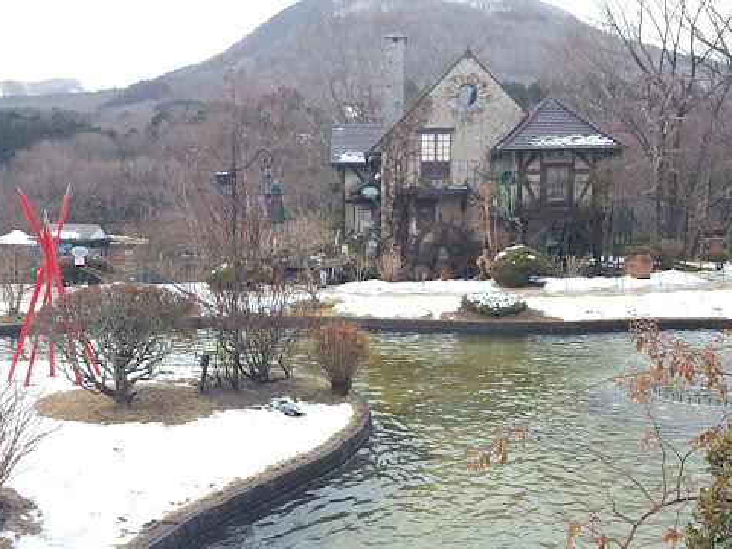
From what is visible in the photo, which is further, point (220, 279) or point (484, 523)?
point (220, 279)

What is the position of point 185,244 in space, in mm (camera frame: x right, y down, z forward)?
(-8032, -1323, 31285)

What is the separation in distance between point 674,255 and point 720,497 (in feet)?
82.6

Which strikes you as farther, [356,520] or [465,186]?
[465,186]

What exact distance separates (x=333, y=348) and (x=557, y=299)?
10.7 meters

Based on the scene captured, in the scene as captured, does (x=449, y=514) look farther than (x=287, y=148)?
No

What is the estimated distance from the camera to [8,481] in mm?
5724

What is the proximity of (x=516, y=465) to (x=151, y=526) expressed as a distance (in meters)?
3.82

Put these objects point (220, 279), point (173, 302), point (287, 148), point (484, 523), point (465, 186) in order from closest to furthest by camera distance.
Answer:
point (484, 523) < point (173, 302) < point (220, 279) < point (465, 186) < point (287, 148)

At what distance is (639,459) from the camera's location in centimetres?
753

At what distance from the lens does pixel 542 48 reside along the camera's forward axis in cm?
6786

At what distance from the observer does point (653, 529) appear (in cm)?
587

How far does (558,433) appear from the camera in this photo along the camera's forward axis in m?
8.47

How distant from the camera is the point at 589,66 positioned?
3810cm

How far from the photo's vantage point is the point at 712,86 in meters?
32.2

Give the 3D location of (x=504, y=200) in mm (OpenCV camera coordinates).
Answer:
(5050, -2707, 25697)

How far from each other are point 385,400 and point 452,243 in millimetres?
15798

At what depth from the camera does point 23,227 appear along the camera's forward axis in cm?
4034

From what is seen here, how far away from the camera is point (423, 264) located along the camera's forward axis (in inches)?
999

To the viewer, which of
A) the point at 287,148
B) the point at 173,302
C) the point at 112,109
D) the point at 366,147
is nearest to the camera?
the point at 173,302

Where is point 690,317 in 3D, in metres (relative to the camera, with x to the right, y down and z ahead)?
(7.70, 1.03, 16.67)

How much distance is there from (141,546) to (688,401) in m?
7.70

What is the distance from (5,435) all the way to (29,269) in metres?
15.1
